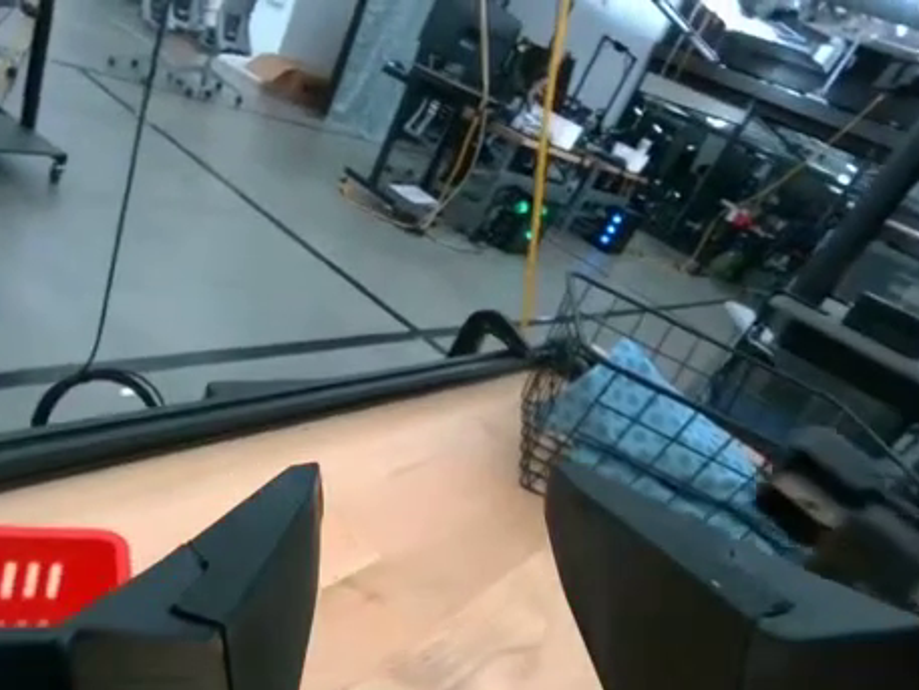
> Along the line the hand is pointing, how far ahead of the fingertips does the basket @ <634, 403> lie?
34.6 centimetres
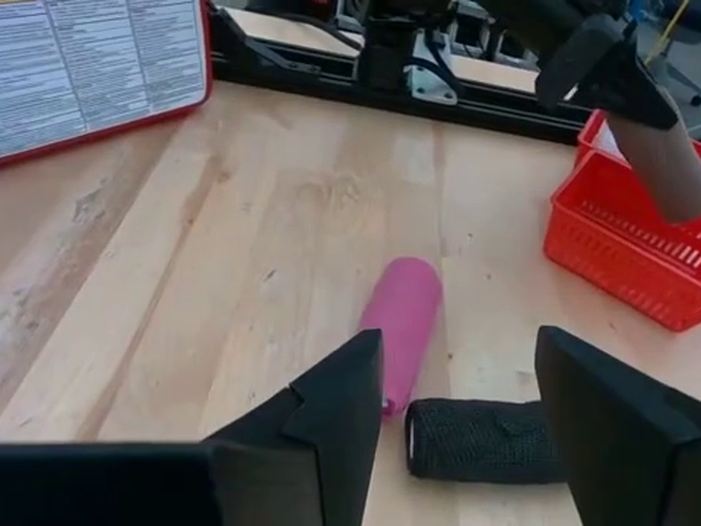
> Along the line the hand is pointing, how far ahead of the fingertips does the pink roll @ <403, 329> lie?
15.5 centimetres
